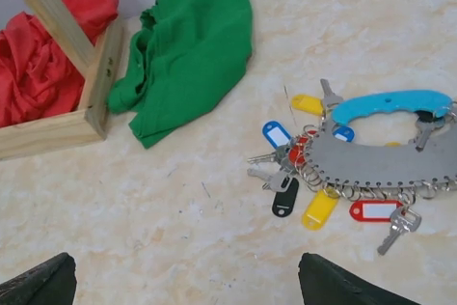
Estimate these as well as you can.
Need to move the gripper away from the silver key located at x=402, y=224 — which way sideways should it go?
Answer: left
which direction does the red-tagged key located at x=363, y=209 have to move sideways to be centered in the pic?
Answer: left
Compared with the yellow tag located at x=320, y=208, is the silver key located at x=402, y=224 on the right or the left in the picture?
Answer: right
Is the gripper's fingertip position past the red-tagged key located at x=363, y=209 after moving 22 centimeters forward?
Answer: yes
